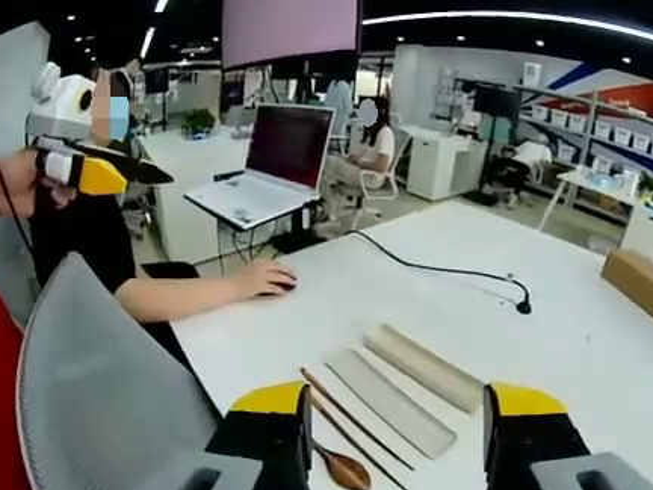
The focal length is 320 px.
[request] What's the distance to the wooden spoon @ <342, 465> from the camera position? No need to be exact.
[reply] 33 centimetres
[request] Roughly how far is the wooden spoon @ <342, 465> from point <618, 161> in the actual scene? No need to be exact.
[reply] 569 centimetres
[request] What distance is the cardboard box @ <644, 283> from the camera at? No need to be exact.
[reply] 54 centimetres
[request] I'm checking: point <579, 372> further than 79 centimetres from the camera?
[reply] no
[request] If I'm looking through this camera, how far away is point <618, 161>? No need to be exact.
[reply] 335 centimetres
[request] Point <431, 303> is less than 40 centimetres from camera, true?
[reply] no
